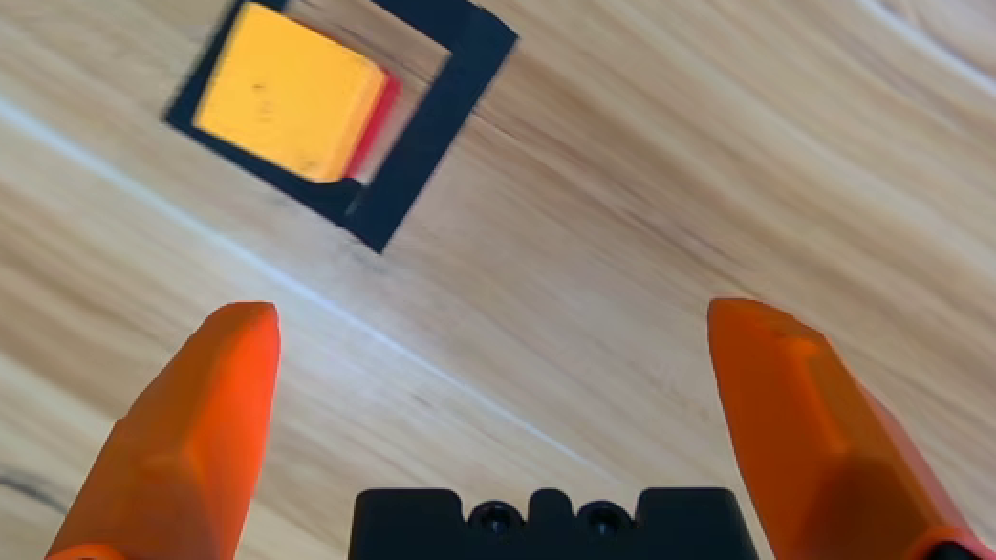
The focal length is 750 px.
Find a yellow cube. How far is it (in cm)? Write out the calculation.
Location: (293, 96)
Edge pixels: (262, 157), (318, 33)
Size in the image = sqrt((318 - 262)**2 + (157 - 33)**2) = 136 px
Actual size ~ 3.9 cm
Distance = focal length * actual size / size in the image = 750 * 3.9 / 136 = 21.5 cm
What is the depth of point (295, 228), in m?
0.302
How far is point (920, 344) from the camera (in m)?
0.314
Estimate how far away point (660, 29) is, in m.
0.293
